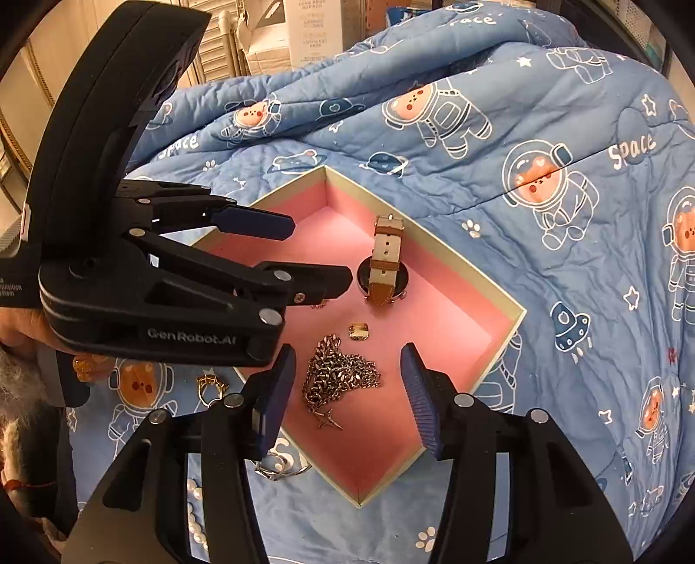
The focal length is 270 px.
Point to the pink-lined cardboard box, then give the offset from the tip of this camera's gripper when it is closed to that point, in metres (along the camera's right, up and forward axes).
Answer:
(458, 260), offset (0.073, 0.049, 0.037)

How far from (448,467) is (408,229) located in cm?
16.9

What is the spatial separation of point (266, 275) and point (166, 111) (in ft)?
1.143

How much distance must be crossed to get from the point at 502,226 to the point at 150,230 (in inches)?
10.47

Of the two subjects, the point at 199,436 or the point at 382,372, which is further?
the point at 382,372

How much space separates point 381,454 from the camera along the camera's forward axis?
14.3 cm

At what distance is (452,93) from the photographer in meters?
0.187

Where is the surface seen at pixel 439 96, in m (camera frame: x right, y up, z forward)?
(0.087, 0.173, 0.197)

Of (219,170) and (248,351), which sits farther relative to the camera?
(219,170)

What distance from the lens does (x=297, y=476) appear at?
0.445 ft

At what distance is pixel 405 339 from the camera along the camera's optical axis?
0.184 meters

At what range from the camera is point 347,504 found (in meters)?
0.125

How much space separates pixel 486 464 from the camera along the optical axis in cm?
4.7

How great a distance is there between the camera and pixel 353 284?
209 mm

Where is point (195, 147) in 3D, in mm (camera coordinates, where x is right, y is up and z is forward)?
(-200, 175, 281)

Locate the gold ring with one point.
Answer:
(212, 385)

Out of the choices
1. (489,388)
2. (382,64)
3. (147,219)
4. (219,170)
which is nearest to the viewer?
(147,219)

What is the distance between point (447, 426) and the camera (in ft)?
0.222

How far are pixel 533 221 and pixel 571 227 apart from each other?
0.041 metres
